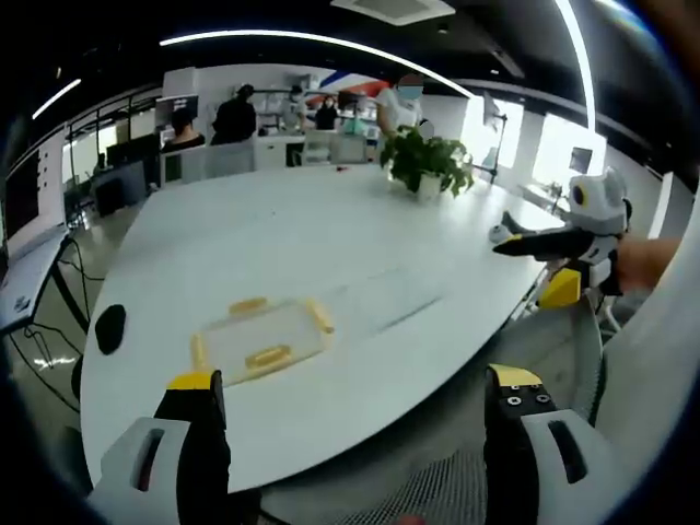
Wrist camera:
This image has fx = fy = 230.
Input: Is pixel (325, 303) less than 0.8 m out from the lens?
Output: Yes.
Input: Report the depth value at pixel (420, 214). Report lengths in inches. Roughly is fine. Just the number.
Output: 30
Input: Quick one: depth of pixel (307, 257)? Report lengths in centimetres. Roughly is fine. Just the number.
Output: 47
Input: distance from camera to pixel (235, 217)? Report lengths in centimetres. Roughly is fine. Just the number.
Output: 59
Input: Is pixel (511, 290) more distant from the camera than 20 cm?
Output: Yes.
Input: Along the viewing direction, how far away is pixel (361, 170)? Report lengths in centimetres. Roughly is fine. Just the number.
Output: 125
